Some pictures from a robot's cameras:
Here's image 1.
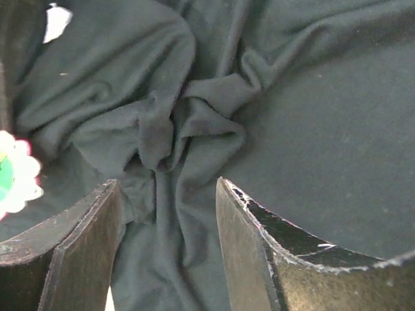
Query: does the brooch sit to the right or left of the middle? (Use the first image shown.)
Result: left
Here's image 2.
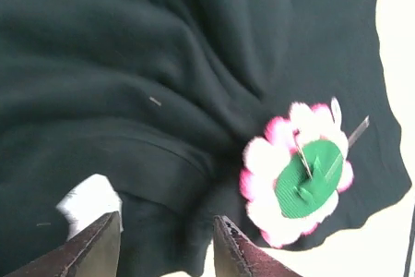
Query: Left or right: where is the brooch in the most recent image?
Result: right
